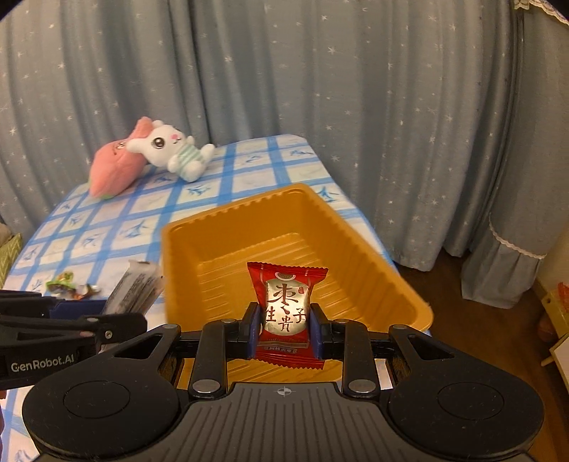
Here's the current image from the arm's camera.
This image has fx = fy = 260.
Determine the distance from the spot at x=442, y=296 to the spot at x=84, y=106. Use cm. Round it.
roughly 169 cm
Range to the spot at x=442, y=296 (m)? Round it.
About 1.13 m.
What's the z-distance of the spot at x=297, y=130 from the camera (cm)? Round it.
Somewhere near 82 cm.
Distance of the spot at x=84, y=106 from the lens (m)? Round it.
Depth: 0.60 m.
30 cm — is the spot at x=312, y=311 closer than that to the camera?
yes
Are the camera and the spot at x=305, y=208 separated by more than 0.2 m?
yes
